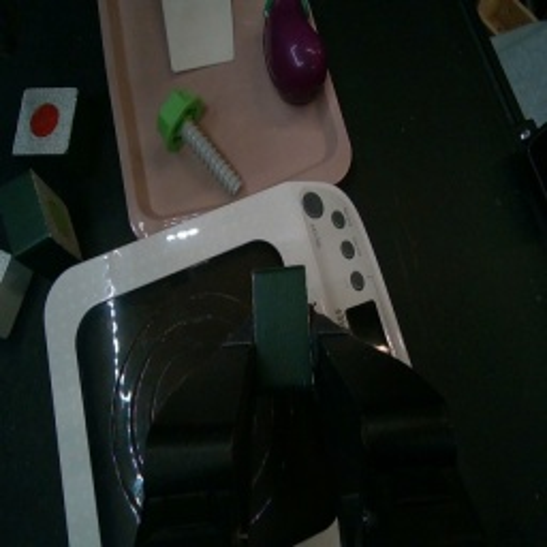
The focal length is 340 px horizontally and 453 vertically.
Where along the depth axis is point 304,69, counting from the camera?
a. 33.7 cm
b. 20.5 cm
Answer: b
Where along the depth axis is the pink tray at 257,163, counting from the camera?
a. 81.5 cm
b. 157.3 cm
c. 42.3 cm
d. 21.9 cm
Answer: d
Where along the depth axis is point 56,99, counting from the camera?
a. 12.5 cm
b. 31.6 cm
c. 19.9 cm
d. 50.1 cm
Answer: c
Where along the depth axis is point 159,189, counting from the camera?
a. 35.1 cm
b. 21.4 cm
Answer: b
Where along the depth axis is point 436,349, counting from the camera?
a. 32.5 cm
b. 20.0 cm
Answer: b
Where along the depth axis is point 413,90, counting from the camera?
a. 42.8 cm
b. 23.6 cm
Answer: b
